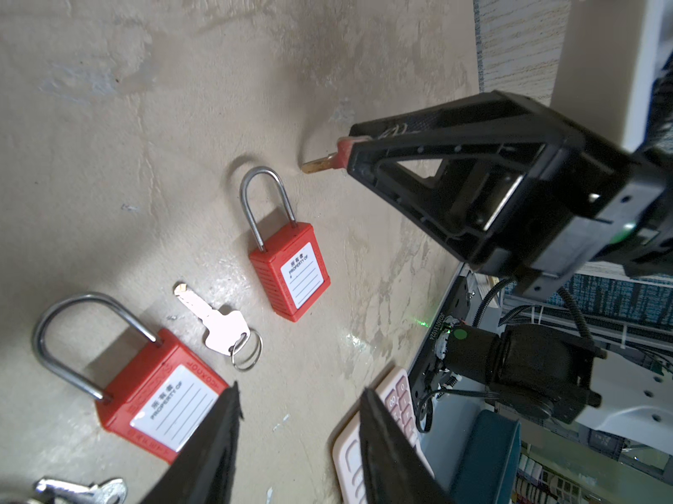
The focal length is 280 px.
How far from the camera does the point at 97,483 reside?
11.8 centimetres

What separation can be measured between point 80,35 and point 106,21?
0.01 metres

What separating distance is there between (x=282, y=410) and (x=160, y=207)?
0.16 meters

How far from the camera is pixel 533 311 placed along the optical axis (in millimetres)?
683

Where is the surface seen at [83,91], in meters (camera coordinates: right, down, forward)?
(-0.098, -0.058, 0.096)

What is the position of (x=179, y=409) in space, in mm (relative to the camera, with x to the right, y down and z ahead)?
(-72, 67, 123)

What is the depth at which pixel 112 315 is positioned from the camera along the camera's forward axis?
11.4cm

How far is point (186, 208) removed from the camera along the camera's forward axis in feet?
0.43

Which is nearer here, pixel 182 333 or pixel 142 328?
pixel 142 328

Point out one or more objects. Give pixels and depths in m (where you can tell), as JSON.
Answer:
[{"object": "key", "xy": [319, 165]}, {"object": "mid-frame padlock", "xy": [288, 270], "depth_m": 0.164}]

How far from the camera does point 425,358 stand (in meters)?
0.38

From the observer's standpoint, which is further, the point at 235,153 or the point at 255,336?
the point at 255,336

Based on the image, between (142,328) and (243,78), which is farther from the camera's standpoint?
(243,78)

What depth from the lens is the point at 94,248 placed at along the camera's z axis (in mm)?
105

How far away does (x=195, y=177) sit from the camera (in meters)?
0.13

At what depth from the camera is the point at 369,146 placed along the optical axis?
13.8 cm

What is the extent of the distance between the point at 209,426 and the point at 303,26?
20.4 centimetres

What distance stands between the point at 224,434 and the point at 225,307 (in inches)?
3.60
